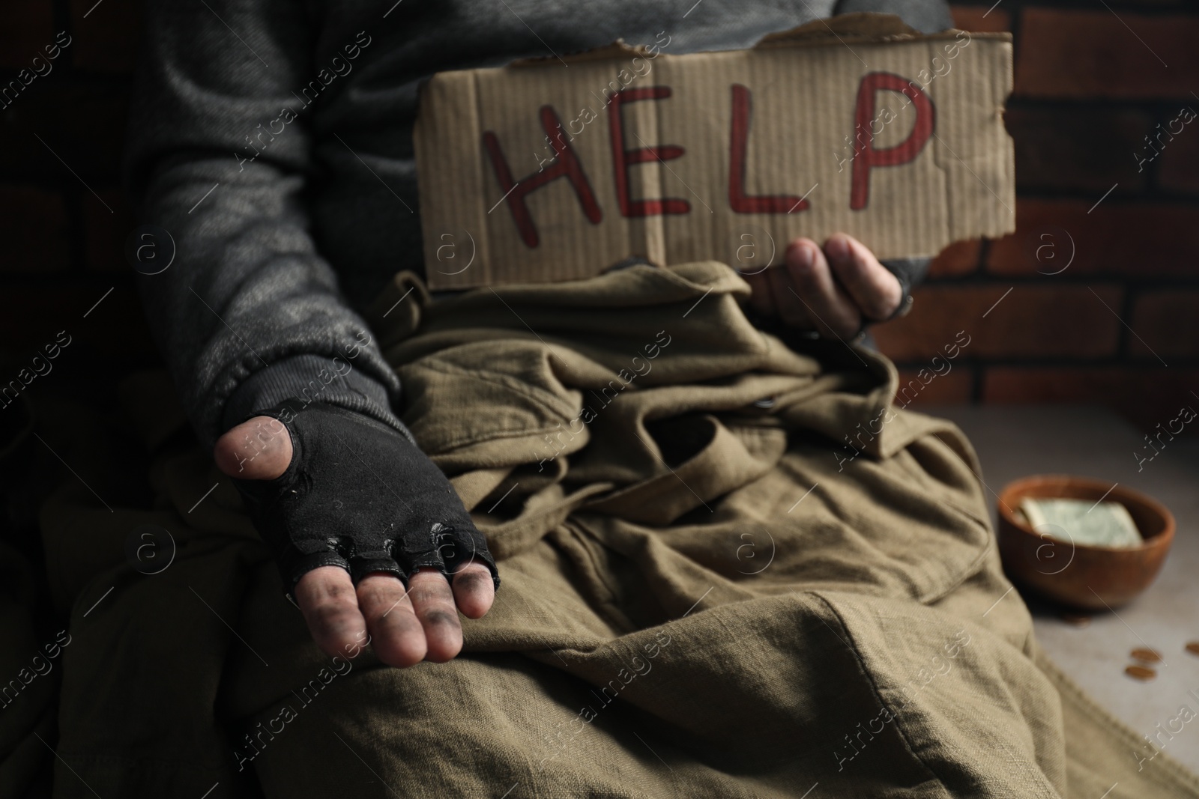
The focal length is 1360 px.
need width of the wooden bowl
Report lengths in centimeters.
11.6cm

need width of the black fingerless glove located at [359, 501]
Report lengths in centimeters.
9.4cm

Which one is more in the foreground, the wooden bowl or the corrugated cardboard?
The corrugated cardboard

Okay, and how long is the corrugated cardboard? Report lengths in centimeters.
34.2cm

